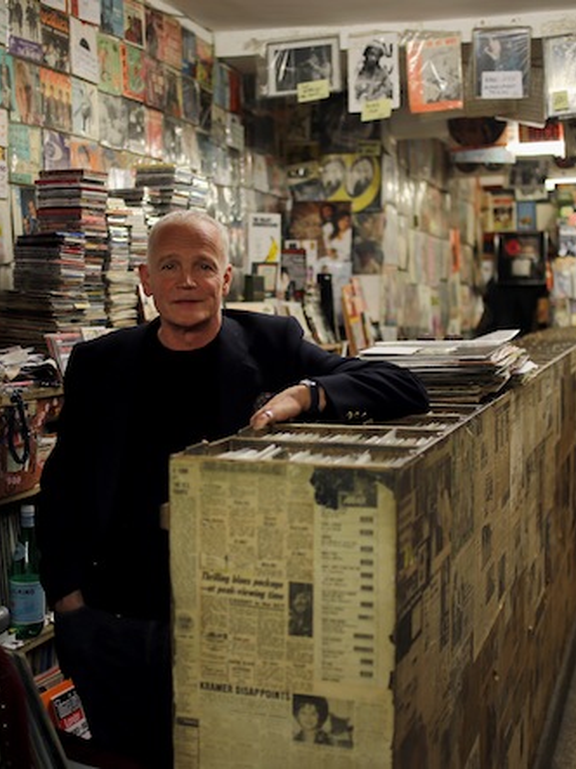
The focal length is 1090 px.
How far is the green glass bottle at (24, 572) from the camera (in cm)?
313.9
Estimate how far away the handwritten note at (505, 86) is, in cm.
560.0
